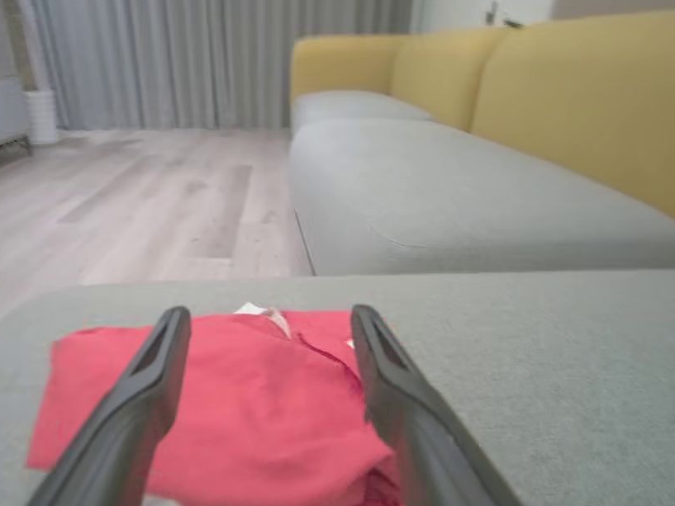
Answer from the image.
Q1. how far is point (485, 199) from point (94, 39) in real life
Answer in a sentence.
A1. The actual distance between point (94, 39) and point (485, 199) is close to 350.2 centimeters.

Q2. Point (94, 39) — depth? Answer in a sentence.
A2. Measured from the camera, point (94, 39) is 299.2 centimeters away.

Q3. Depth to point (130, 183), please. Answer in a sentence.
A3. The estimated depth of point (130, 183) from the camera is 189.2 centimeters.

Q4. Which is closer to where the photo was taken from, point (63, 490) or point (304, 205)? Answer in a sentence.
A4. Comparing point (63, 490) with point (304, 205), the nearer to the camera is point (63, 490).

